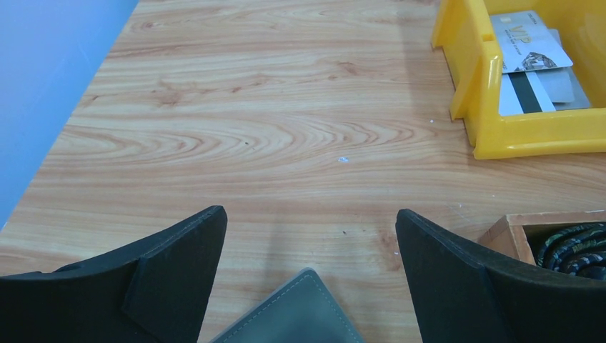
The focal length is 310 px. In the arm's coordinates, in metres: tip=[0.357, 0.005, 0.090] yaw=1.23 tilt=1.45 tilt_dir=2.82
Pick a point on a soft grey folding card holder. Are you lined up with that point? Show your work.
Soft grey folding card holder: pixel (299, 316)
Spot straight below the gripper: (322, 261)
Offset right in the image ≈ -0.014 m
Offset up in the image ≈ -0.035 m
Image right, in the arm's axes = (cos(yaw), sin(yaw)) = (cos(1.23), sin(1.23)) = (0.334, 0.942)
Image up, in the arm's axes = (-sin(yaw), cos(yaw)) = (-0.942, 0.334)
Move = offset right × image right + offset up × image up = -0.014 × (0.334, 0.942) + (-0.035) × (-0.942, 0.334) = (0.028, -0.025) m
Target = tip + move = (0.357, 0.005) + (0.028, -0.025) = (0.385, -0.020) m
Length of the move = √(0.028² + (-0.025)²) = 0.038 m
Lined up (within 0.02 m)? 0.038 ≥ 0.02, so no
